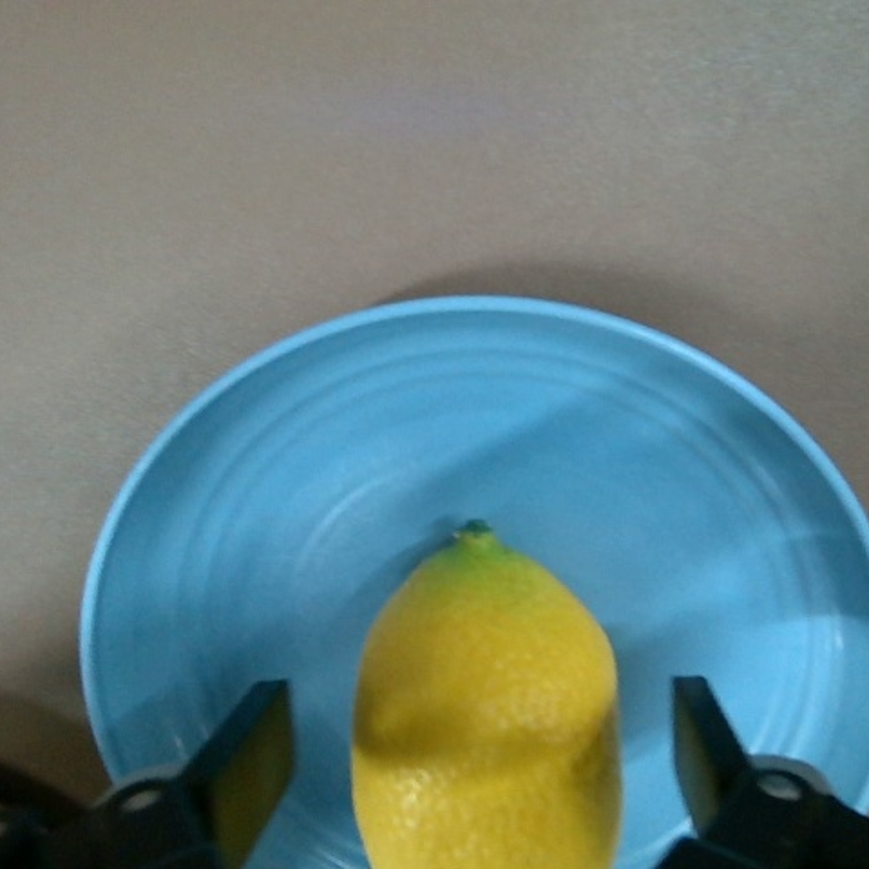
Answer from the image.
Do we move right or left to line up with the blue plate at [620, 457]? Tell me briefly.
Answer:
Measured against the claw, the blue plate lies right.
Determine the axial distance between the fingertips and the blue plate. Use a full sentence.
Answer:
The forward distance from the fingertips along the gripper's axis to the blue plate is 12 millimeters.
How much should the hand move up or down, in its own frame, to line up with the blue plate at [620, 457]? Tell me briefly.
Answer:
Move the gripper 54 millimeters up.
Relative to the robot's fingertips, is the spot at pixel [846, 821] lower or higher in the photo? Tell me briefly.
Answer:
The spot at pixel [846, 821] is lower in the photo.
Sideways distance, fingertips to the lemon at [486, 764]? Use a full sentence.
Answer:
The TCP must translate sideways to align with the lemon, by 2 millimeters to the right.
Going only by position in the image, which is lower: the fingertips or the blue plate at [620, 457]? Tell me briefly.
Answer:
In the image, the fingertips appear lower than the blue plate at [620, 457].
